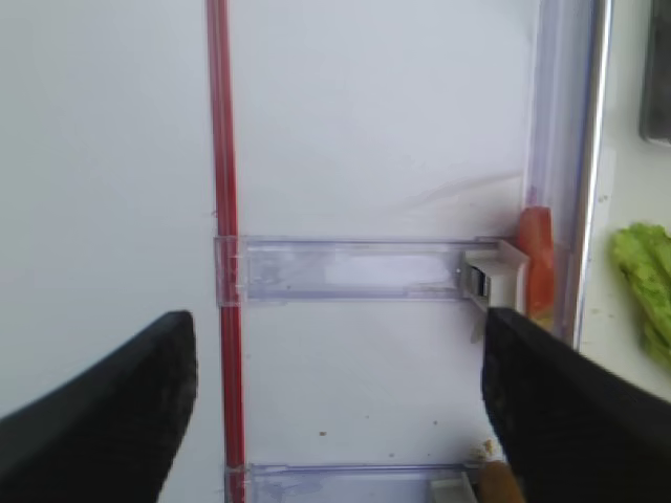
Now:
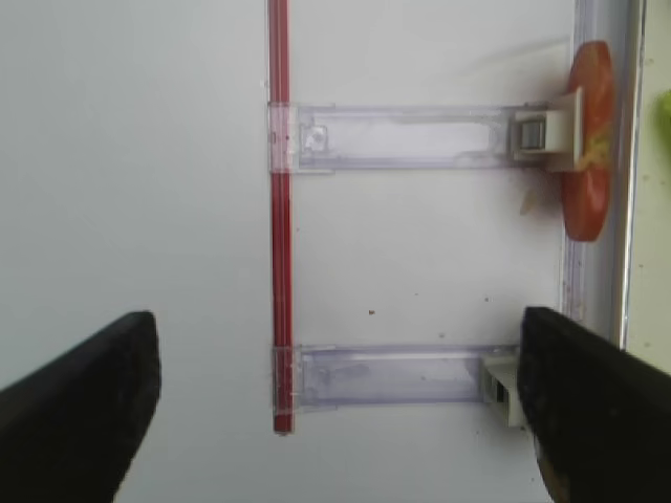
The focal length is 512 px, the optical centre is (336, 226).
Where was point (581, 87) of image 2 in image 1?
[523, 259]
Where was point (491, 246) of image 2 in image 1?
[441, 372]
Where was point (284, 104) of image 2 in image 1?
[232, 238]
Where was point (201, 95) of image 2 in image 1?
[147, 229]
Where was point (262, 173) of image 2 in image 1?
[210, 302]
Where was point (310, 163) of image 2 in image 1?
[260, 295]
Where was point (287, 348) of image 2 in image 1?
[240, 468]
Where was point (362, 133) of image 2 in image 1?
[312, 265]
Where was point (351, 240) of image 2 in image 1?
[302, 367]
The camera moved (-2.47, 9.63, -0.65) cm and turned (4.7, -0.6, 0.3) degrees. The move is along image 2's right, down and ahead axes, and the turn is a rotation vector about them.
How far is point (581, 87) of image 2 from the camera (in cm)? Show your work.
Match in image 1: (523, 259)
Lens distortion: small
Without the rotation = (523, 259) rotated by (-4.7, 0.6, -0.3) degrees = (531, 301)
Parallax in y = 301 - 87 = 214 px
Pixels from centre = 301 - 226 = 75 px
Depth = (focal length * move down - pixels from centre * move ahead) / parallax = (512 * 9.63 - 75 * (-0.65)) / 214 = (4930.56 - (-48.75)) / 214 = 4979.31 / 214 = 23.3 cm
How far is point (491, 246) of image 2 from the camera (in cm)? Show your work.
Match in image 1: (441, 372)
Lens distortion: small
Without the rotation = (441, 372) rotated by (-4.7, 0.6, -0.3) degrees = (450, 418)
Parallax in y = 418 - 246 = 172 px
Pixels from centre = 418 - 226 = 192 px
Depth = (focal length * move down - pixels from centre * move ahead) / parallax = (512 * 9.63 - 192 * (-0.65)) / 172 = (4930.56 - (-124.8)) / 172 = 5055.36 / 172 = 29.4 cm
